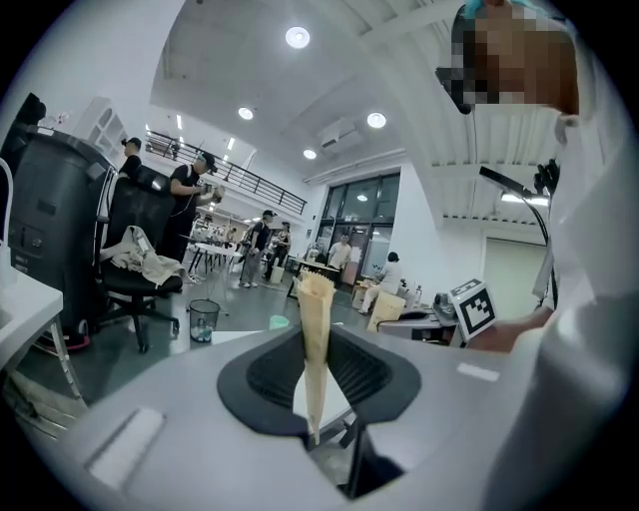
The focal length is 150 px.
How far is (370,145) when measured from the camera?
4601mm

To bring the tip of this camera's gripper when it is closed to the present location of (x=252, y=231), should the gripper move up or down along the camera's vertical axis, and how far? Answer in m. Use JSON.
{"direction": "up", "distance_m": 0.448}

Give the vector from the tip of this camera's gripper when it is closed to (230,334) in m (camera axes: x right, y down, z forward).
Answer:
(-0.309, 0.234, 0.342)

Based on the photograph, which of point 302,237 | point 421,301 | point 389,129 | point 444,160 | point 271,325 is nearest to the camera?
point 271,325

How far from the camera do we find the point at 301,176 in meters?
6.874

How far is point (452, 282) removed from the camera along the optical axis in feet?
8.651

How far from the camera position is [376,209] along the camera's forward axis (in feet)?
15.926

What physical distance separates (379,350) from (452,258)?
4.074 meters

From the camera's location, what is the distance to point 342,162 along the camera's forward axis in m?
5.792

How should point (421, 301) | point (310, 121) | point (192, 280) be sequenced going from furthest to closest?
point (310, 121) > point (421, 301) > point (192, 280)

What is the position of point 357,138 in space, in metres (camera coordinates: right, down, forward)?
(1.476, -4.048, 4.421)

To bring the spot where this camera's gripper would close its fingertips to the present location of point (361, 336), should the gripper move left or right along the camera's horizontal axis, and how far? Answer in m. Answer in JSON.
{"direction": "right", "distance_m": 0.020}

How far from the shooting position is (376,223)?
15.290 feet

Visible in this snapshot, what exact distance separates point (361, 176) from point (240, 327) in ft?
19.762

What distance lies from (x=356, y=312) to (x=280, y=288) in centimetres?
172.7

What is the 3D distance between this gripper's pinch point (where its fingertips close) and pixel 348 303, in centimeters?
366.4

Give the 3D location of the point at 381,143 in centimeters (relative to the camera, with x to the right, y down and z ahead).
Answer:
(230.9, -386.4, 432.6)

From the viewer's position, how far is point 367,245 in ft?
15.772

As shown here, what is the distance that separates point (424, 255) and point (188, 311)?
4439mm

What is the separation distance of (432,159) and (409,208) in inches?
91.26

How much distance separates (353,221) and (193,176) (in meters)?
4.955

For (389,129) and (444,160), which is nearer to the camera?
(444,160)

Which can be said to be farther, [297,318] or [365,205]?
[365,205]

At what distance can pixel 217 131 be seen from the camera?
14.580 feet

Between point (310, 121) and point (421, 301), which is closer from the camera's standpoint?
point (421, 301)

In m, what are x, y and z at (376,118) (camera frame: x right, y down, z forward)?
(1.648, -3.658, 3.083)

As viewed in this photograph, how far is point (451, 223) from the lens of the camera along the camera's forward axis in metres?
2.847
